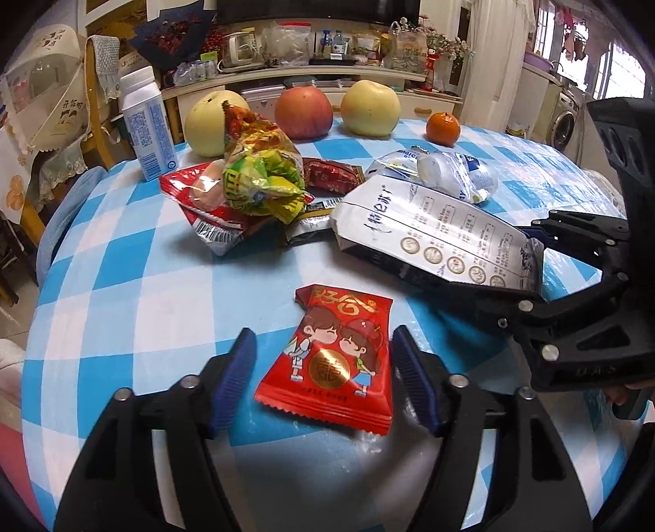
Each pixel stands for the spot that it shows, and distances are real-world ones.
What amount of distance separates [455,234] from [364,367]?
0.094 metres

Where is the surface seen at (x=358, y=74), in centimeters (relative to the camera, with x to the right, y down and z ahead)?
(18.8, -103.1, 104.2)

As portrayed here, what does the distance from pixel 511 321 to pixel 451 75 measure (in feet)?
6.423

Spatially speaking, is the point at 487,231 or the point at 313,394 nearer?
the point at 313,394

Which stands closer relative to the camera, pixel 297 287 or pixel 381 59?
pixel 297 287

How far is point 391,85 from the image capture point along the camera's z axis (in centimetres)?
112.9

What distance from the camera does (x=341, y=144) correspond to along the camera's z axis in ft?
0.901

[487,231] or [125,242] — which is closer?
[487,231]

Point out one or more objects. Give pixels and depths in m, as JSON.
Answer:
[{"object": "apple", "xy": [303, 110], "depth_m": 0.244}, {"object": "blue-checked tablecloth", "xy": [123, 294], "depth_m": 0.135}, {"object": "red candy packet", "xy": [335, 352], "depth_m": 0.099}, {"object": "orange", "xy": [441, 129], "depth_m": 0.286}, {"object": "milk bottle", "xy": [147, 123], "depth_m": 0.183}]

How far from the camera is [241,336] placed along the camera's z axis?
10.7 cm

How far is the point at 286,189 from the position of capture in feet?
0.374

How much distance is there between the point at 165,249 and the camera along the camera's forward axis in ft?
0.534

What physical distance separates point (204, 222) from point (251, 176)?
0.047m

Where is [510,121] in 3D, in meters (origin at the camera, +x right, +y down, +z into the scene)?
(1.542, -1.203, 1.371)

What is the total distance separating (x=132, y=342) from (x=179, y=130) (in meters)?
1.285

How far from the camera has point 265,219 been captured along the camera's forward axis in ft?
0.470

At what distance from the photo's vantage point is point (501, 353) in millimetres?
118

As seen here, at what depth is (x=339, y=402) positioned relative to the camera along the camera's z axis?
8.7cm
